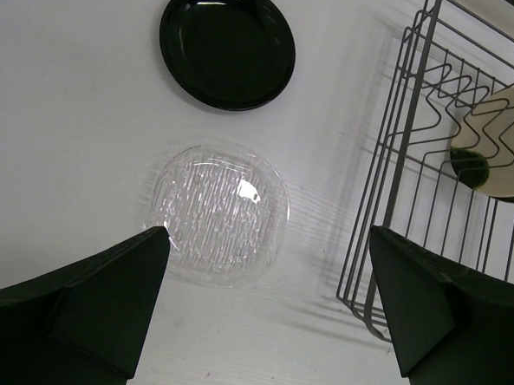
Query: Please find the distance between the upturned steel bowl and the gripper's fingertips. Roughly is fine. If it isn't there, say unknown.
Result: unknown
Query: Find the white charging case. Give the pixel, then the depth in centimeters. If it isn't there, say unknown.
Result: unknown
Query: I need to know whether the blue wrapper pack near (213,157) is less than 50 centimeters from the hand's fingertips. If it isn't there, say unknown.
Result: unknown
